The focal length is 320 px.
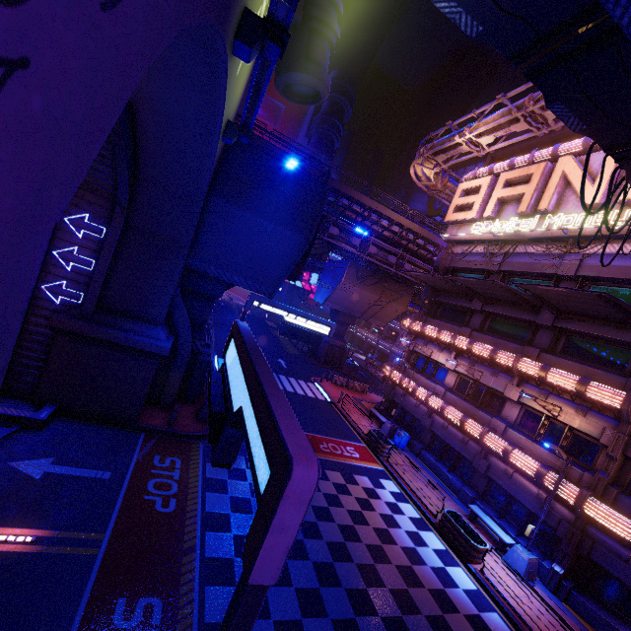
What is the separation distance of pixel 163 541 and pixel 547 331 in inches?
826

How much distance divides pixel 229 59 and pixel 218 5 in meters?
2.61

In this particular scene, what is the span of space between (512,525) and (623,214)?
16.9 meters

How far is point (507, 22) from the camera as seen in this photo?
7.03 m

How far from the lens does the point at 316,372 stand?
123 feet

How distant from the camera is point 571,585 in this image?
1370 centimetres

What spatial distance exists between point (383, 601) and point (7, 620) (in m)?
10.0

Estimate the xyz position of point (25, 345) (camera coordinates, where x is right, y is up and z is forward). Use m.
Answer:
(-11.71, -1.21, 12.73)

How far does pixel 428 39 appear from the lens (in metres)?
67.9

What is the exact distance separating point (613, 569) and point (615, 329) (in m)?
10.2

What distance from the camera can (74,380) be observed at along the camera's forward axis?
1320cm

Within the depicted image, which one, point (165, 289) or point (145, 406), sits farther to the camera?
point (145, 406)

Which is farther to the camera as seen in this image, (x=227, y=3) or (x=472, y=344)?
(x=472, y=344)

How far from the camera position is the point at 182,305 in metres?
16.1

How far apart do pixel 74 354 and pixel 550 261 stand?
2542 cm

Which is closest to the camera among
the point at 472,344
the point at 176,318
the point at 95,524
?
the point at 95,524

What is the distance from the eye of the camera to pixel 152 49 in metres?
2.20

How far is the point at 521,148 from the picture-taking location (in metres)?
26.1

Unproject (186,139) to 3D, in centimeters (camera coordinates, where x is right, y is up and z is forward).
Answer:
(-412, 564, 1011)

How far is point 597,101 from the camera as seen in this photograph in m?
8.03

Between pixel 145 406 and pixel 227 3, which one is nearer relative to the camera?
pixel 227 3

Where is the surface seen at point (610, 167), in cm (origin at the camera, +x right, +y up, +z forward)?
(1509, 758, 1612)

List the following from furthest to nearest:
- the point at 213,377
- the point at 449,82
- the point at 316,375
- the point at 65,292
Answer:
the point at 449,82
the point at 316,375
the point at 65,292
the point at 213,377
